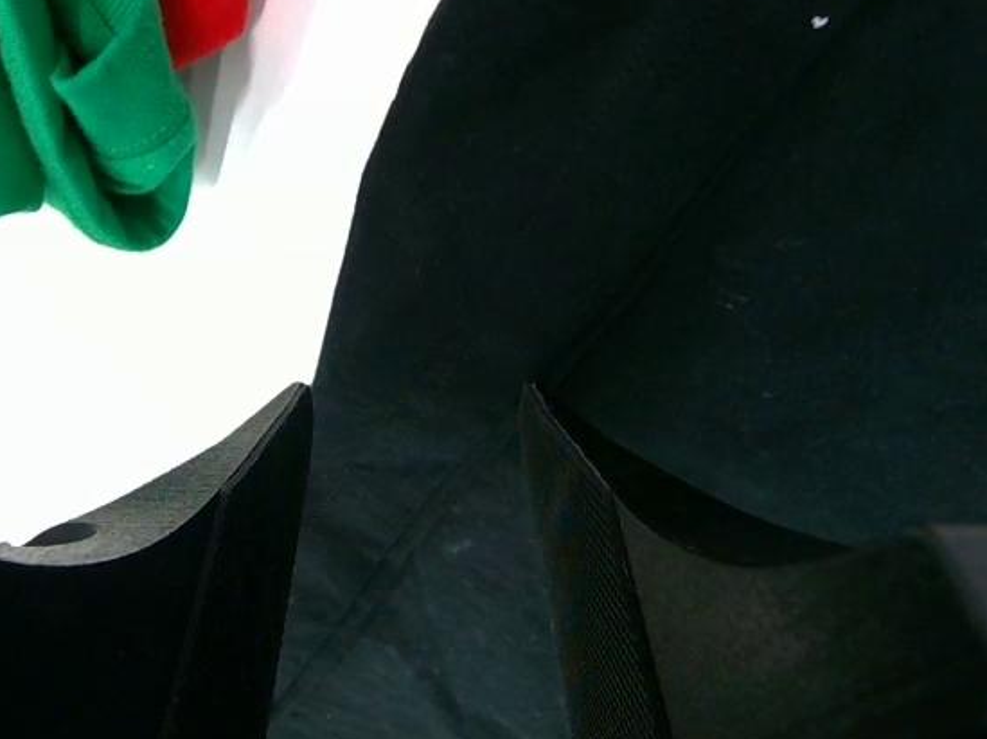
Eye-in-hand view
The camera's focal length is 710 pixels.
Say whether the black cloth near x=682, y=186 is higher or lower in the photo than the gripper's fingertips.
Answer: higher
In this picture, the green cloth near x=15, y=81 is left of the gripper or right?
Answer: left
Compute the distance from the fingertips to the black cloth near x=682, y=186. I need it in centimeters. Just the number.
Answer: 6.9
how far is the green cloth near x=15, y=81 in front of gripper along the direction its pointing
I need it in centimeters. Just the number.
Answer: 2.6
